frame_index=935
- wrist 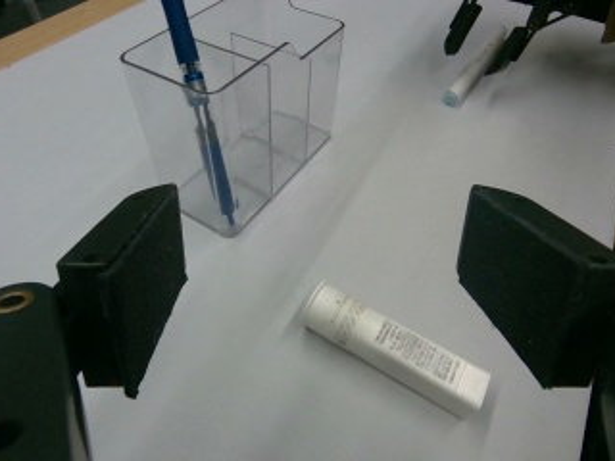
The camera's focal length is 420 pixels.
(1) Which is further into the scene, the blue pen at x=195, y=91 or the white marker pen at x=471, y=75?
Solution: The white marker pen.
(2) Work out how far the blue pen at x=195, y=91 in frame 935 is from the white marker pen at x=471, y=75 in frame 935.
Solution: 28.0 cm.
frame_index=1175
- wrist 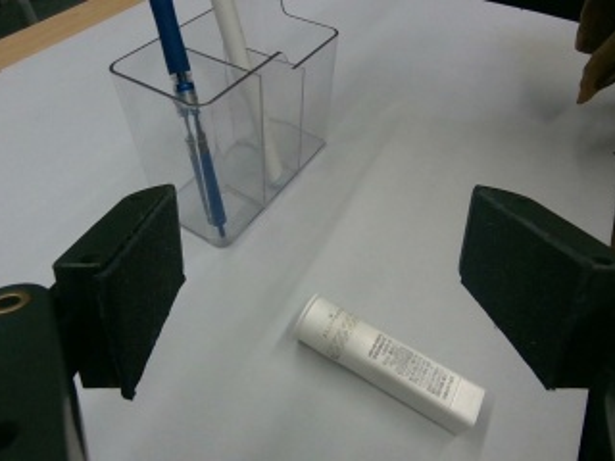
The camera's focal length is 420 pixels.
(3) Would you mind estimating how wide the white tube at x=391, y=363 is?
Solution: 2.3 cm.
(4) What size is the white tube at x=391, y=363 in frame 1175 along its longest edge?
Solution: 8.9 cm.
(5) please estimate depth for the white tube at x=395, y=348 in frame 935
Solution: 19.2 cm.
